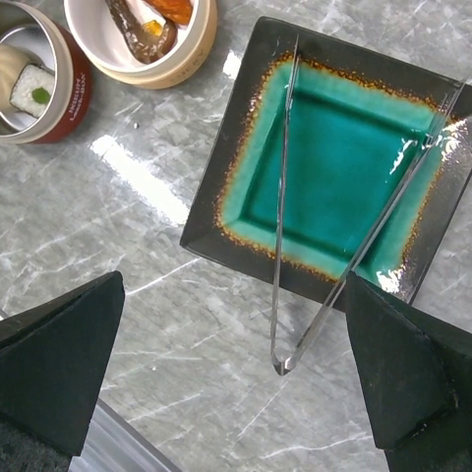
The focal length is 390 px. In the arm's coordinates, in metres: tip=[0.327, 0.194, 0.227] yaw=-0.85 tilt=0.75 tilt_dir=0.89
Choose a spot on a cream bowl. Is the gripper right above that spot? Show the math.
Cream bowl: at (181, 61)
Spot straight below the gripper: (275, 225)
Offset right in the image ≈ -0.073 m
Offset up in the image ≈ 0.131 m
Image right, in the arm's axes = (cos(yaw), sin(yaw)) = (cos(-0.85), sin(-0.85)) = (0.660, -0.751)
Image up, in the arm's axes = (-sin(yaw), cos(yaw)) = (0.751, 0.660)
Move = offset right × image right + offset up × image up = -0.073 × (0.660, -0.751) + 0.131 × (0.751, 0.660) = (0.050, 0.141) m
Target = tip + move = (0.327, 0.194) + (0.050, 0.141) = (0.377, 0.335) m
Length of the move = √(0.050² + 0.141²) = 0.150 m
Lined up (within 0.02 m)? 0.150 ≥ 0.02, so no
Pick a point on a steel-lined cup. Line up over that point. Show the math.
Steel-lined cup: at (71, 84)
Spot straight below the gripper: (275, 225)
Offset right in the image ≈ -0.171 m
Offset up in the image ≈ 0.119 m
Image right, in the arm's axes = (cos(yaw), sin(yaw)) = (cos(-0.85), sin(-0.85)) = (0.660, -0.751)
Image up, in the arm's axes = (-sin(yaw), cos(yaw)) = (0.751, 0.660)
Move = offset right × image right + offset up × image up = -0.171 × (0.660, -0.751) + 0.119 × (0.751, 0.660) = (-0.023, 0.207) m
Target = tip + move = (0.327, 0.194) + (-0.023, 0.207) = (0.304, 0.401) m
Length of the move = √((-0.023)² + 0.207²) = 0.208 m
Lined up already (within 0.02 m)? 0.208 ≥ 0.02, so no
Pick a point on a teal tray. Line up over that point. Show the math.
Teal tray: at (215, 182)
Spot straight below the gripper: (275, 225)
Offset right in the image ≈ -0.053 m
Offset up in the image ≈ 0.036 m
Image right, in the arm's axes = (cos(yaw), sin(yaw)) = (cos(-0.85), sin(-0.85)) = (0.660, -0.751)
Image up, in the arm's axes = (-sin(yaw), cos(yaw)) = (0.751, 0.660)
Move = offset right × image right + offset up × image up = -0.053 × (0.660, -0.751) + 0.036 × (0.751, 0.660) = (-0.008, 0.064) m
Target = tip + move = (0.327, 0.194) + (-0.008, 0.064) = (0.319, 0.258) m
Length of the move = √((-0.008)² + 0.064²) = 0.064 m
Lined up already (within 0.02 m)? 0.064 ≥ 0.02, so no
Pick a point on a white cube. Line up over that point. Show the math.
White cube: at (29, 88)
Spot straight below the gripper: (275, 225)
Offset right in the image ≈ -0.208 m
Offset up in the image ≈ 0.115 m
Image right, in the arm's axes = (cos(yaw), sin(yaw)) = (cos(-0.85), sin(-0.85)) = (0.660, -0.751)
Image up, in the arm's axes = (-sin(yaw), cos(yaw)) = (0.751, 0.660)
Move = offset right × image right + offset up × image up = -0.208 × (0.660, -0.751) + 0.115 × (0.751, 0.660) = (-0.051, 0.232) m
Target = tip + move = (0.327, 0.194) + (-0.051, 0.232) = (0.276, 0.426) m
Length of the move = √((-0.051)² + 0.232²) = 0.238 m
Lined up already (within 0.02 m)? 0.238 ≥ 0.02, so no
